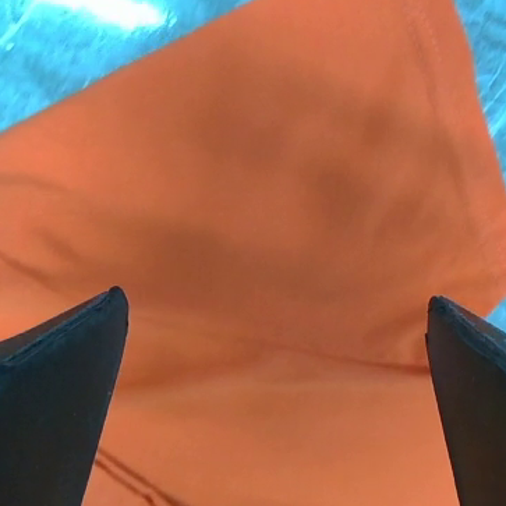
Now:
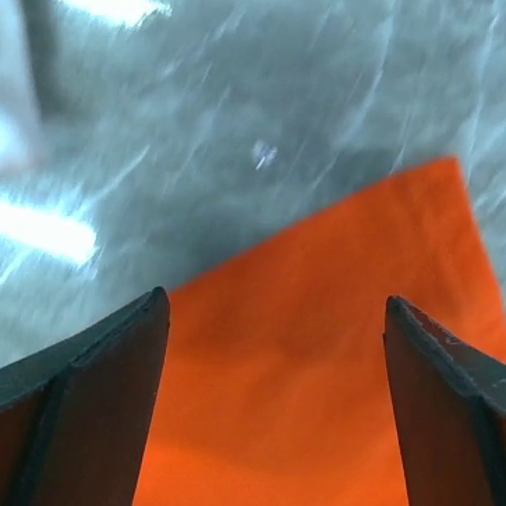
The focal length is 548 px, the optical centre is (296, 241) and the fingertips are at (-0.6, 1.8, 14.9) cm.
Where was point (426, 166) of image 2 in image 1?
out of view
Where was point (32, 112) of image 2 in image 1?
out of view
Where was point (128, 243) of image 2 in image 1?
out of view
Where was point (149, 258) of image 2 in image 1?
[162, 2]
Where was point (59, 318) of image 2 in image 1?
[77, 59]
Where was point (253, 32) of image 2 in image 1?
out of view
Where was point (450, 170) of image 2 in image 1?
out of view
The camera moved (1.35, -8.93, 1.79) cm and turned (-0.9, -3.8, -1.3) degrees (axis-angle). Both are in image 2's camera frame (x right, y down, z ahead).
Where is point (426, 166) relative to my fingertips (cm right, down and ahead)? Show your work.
Same point in image 1: out of view, so can't triangulate
Depth by eye: about 17.3 cm
Right of the camera = (x - centre x) * depth / focal length = (426 - 296) * 17.3 / 548 = 4.1 cm
Down from the camera = (y - centre y) * depth / focal length = (166 - 241) * 17.3 / 548 = -2.4 cm
Offset = (right, down, depth) - fingertips = (4.1, -2.4, 17.3) - (-0.6, 1.8, 14.9) = (4.7, -4.2, 2.4) cm
Would closing now pinch that exact spot? no
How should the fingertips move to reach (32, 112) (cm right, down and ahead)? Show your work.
Same point in image 1: out of view, so can't triangulate
Depth by eye: about 13.2 cm
Right of the camera = (x - centre x) * depth / focal length = (32 - 296) * 13.2 / 548 = -6.4 cm
Down from the camera = (y - centre y) * depth / focal length = (112 - 241) * 13.2 / 548 = -3.1 cm
Offset = (right, down, depth) - fingertips = (-6.4, -3.1, 13.2) - (-0.6, 1.8, 14.9) = (-5.8, -4.9, -1.7) cm
Would closing now pinch that exact spot? no
